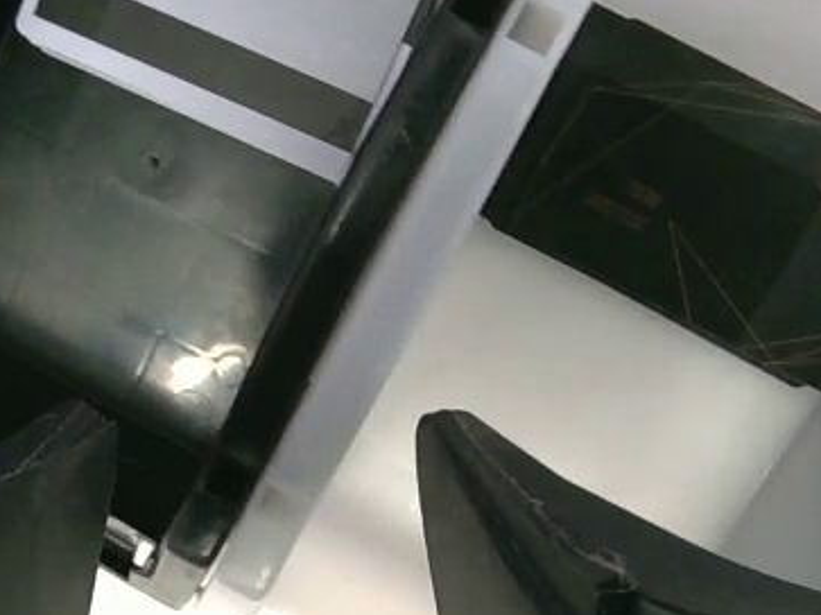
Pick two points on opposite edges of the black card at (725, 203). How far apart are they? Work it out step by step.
True span ≈ 5.6 cm
Edges: (667, 315), (783, 95)
Span in pixels = sqrt((783 - 667)^2 + (315 - 95)^2) = 249 px
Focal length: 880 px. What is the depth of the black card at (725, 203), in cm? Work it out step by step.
Distance from the camera = focal length * true span / span in pixels = 880 * 5.6 / 249 = 19.8 cm
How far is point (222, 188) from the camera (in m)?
0.224
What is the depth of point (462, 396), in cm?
22.9
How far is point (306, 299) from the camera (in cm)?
15.0
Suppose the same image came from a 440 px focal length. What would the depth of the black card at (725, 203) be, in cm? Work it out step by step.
Distance from the camera = focal length * true span / span in pixels = 440 * 5.6 / 249 = 9.9 cm
